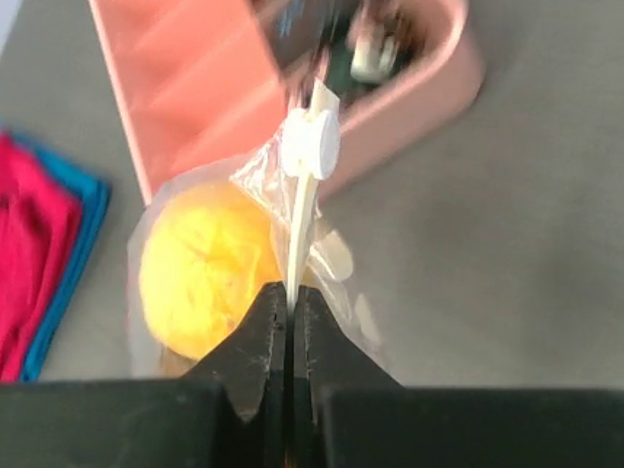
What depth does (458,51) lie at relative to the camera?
30.0 centimetres

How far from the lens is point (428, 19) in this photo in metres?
0.315

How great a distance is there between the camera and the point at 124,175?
53.3 cm

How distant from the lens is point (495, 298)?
0.345 metres

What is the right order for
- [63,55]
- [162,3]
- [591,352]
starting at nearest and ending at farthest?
[591,352]
[162,3]
[63,55]

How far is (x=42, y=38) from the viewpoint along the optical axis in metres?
0.638

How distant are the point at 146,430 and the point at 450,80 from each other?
0.317 metres

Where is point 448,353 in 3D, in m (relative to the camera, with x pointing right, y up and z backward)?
(0.085, -0.074, -0.355)

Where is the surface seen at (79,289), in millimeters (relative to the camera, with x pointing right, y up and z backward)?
(-223, -54, -542)

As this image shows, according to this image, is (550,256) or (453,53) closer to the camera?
(453,53)

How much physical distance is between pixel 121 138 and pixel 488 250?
362 millimetres

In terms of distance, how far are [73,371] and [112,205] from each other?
159mm

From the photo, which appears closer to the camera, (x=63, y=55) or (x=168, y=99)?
(x=168, y=99)

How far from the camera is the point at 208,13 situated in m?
0.426

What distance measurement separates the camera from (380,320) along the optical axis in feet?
1.250

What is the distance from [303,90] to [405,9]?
0.075 m

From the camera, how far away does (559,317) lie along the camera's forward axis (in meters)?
0.326

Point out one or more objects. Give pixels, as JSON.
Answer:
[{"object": "white zip strip", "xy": [306, 202]}]
